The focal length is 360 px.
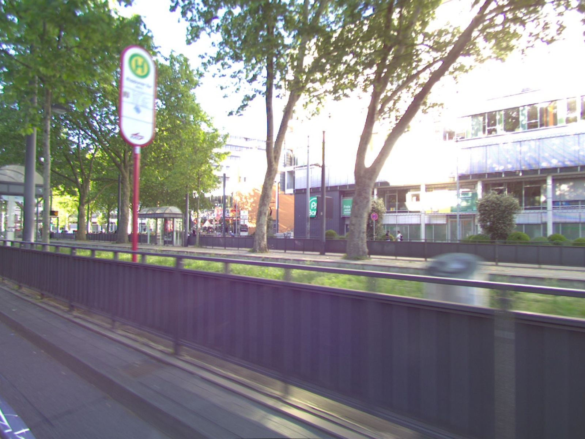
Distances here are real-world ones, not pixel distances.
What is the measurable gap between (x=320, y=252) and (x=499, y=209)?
15.9m

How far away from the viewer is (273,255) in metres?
18.0

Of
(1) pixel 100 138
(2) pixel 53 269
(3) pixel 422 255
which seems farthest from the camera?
(1) pixel 100 138

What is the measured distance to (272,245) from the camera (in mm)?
22943

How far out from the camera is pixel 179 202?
60.1 meters

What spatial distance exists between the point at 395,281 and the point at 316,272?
10.1 feet

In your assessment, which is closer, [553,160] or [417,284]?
[417,284]

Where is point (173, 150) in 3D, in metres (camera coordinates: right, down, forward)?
(-10.12, -5.70, 30.59)

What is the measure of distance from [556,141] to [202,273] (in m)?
33.5

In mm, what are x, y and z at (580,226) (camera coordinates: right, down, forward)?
(24884, 649, 32438)

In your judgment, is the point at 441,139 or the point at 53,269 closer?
the point at 53,269

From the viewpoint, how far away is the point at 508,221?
27616 millimetres

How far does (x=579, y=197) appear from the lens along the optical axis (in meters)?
32.4

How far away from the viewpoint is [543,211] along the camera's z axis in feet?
111

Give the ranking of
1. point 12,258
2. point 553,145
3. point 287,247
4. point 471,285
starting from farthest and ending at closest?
point 553,145, point 287,247, point 471,285, point 12,258

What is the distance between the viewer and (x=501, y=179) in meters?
35.8

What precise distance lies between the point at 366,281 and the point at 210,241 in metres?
18.0

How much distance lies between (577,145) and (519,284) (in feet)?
92.8

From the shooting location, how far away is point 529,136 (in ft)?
110

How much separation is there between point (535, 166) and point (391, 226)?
49.5 feet

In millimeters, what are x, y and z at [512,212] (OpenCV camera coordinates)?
(16156, -537, 27426)

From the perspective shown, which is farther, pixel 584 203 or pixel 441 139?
pixel 441 139

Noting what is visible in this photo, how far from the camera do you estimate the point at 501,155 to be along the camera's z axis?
114 ft
